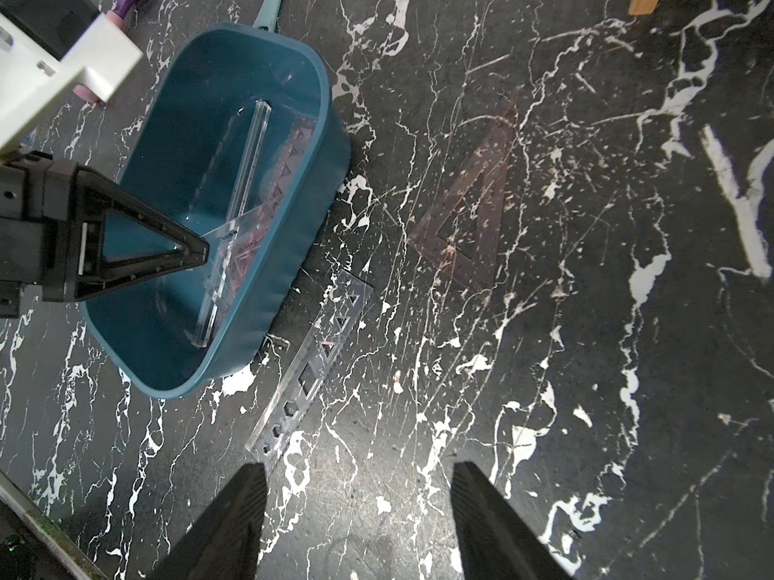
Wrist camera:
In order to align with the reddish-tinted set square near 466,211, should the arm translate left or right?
Right.
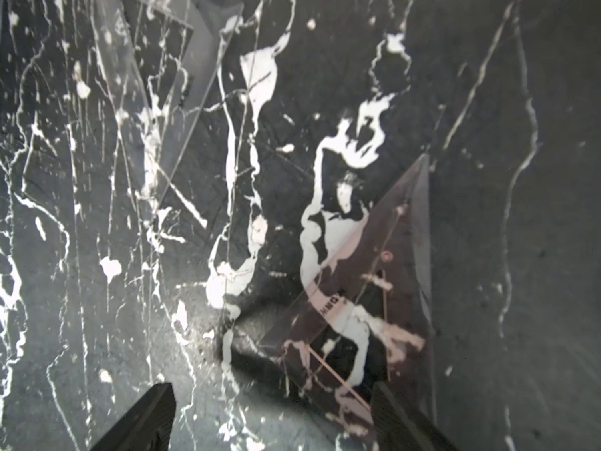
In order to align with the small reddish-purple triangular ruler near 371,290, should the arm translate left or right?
Right.
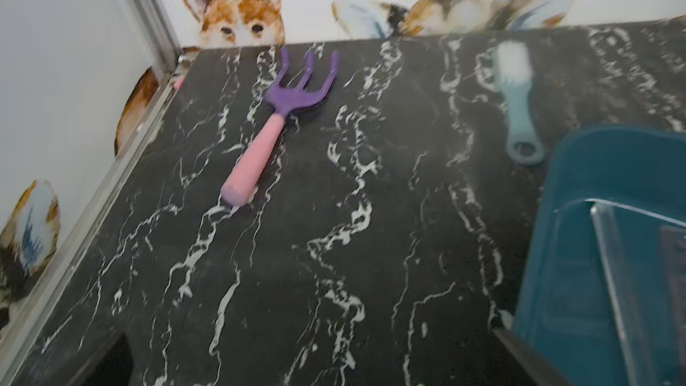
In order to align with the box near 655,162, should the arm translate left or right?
Right.
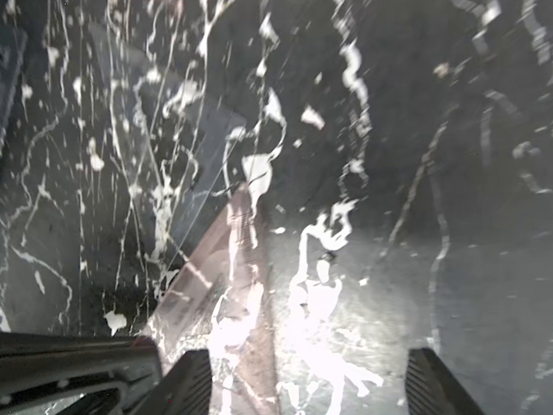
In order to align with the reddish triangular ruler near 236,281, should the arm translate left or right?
Left.
